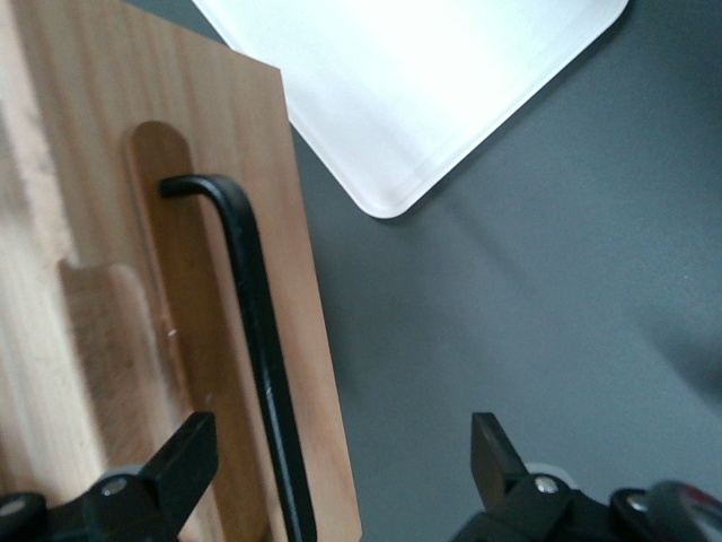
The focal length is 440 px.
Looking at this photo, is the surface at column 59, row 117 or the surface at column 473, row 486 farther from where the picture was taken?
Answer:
surface at column 473, row 486
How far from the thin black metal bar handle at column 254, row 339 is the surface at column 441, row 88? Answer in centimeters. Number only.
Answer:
30.2
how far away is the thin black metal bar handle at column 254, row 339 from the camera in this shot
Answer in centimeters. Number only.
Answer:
14.8
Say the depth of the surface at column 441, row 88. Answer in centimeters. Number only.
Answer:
36.9
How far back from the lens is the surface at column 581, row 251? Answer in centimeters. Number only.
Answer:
35.8
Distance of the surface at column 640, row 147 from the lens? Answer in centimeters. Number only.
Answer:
32.7
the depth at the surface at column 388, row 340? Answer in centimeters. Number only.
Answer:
44.3
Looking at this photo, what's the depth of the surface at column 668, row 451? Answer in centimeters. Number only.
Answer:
36.4
